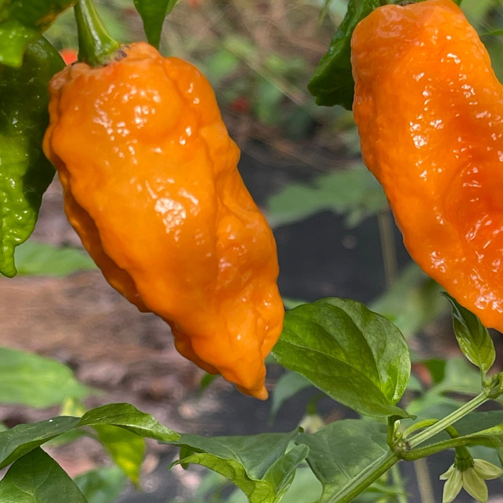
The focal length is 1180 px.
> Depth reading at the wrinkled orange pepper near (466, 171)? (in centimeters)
21.5
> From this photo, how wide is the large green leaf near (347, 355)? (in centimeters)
1.9
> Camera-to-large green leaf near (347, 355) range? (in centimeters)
23.5
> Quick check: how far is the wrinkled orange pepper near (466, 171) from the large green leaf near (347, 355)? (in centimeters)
4.6
